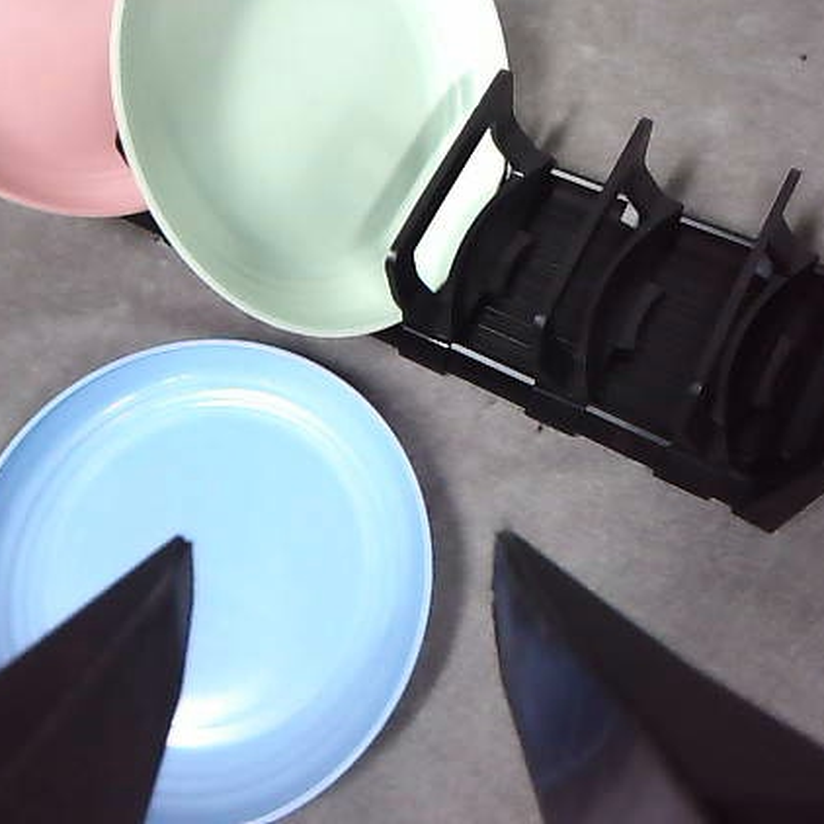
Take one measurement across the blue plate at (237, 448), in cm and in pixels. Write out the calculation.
Real span ≈ 19.2 cm
Edges: (16, 438), (394, 704)
Span in the image = sqrt((394 - 16)^2 + (704 - 438)^2) = 462 px
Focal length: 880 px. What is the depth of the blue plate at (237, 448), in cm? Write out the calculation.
Distance from the camera = focal length * real span / span in the image = 880 * 19.2 / 462 = 36.6 cm
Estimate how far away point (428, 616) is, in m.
0.34
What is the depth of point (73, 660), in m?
0.09
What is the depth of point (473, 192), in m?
0.42
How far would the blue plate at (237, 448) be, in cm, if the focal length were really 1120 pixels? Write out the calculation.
Distance from the camera = focal length * real span / span in the image = 1120 * 19.2 / 462 = 46.5 cm
